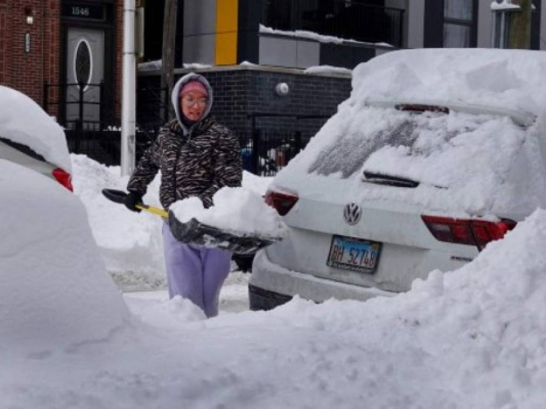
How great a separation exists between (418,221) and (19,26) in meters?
19.5

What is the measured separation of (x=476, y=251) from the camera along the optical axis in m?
5.75

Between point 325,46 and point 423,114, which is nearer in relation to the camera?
point 423,114

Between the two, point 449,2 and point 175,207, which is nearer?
point 175,207

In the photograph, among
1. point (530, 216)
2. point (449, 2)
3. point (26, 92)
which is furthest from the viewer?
point (449, 2)

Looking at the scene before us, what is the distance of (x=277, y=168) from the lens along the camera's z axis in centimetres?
2322

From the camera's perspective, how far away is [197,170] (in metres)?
7.14

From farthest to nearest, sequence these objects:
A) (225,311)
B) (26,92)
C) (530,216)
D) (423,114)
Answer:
(26,92), (225,311), (423,114), (530,216)

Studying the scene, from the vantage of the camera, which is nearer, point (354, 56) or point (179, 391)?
point (179, 391)

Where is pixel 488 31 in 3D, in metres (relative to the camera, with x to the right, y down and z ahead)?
(5.56, -4.47, 31.70)

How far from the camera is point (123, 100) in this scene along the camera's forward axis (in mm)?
15914

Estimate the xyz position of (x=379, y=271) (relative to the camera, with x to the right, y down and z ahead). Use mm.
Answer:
(518, 328, 6008)

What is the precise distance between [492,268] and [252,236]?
56.7 inches

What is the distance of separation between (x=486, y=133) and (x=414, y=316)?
62.1 inches

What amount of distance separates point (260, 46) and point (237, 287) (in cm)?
1579

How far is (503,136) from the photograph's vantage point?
595cm

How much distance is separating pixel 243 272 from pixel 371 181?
539cm

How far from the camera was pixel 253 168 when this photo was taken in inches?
893

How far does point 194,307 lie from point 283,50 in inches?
854

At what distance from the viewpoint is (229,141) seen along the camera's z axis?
23.7 ft

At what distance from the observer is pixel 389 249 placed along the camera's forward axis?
5.98 m

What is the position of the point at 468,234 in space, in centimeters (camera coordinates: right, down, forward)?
(92, 14, 576)

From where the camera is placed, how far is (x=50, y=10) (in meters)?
24.6
